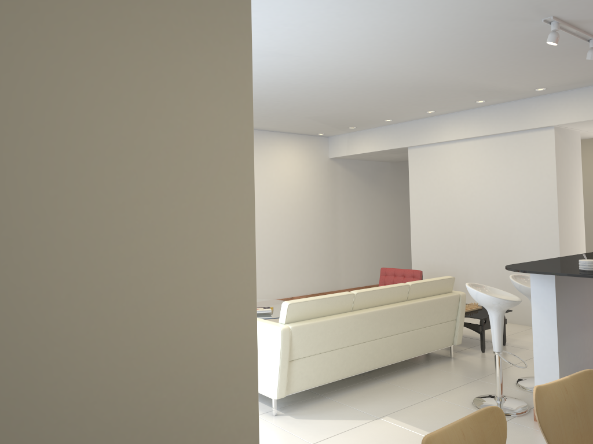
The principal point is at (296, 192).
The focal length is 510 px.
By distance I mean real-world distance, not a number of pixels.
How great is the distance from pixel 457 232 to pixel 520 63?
132 inches

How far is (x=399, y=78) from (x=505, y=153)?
2.54 m

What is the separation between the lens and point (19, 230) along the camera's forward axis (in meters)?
1.58

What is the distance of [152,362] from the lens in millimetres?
1824

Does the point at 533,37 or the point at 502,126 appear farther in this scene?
the point at 502,126

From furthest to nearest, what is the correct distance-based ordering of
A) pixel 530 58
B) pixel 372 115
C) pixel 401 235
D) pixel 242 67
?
pixel 401 235, pixel 372 115, pixel 530 58, pixel 242 67

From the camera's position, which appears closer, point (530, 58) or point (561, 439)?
point (561, 439)

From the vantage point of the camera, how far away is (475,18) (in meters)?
4.14

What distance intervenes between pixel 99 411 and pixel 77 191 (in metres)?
0.74

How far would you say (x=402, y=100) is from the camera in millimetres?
7107

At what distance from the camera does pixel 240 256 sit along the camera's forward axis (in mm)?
2078

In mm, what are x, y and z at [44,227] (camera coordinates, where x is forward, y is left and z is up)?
(1625, 800, -113)

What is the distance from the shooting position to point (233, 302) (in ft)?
6.71

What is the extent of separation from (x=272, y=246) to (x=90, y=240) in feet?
25.2

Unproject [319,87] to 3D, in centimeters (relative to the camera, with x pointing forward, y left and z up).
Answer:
(626, -29, 128)

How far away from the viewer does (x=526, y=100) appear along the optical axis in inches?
282

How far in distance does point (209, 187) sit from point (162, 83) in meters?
0.43

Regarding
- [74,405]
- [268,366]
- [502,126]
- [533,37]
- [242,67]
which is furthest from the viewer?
[502,126]

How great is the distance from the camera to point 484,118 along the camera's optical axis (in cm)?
766

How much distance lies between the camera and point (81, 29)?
173 centimetres

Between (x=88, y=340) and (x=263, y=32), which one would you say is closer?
(x=88, y=340)

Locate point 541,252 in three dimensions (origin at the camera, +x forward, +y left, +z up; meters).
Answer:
(7.07, -3.37, -0.84)

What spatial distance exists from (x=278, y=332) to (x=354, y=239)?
6.71 m
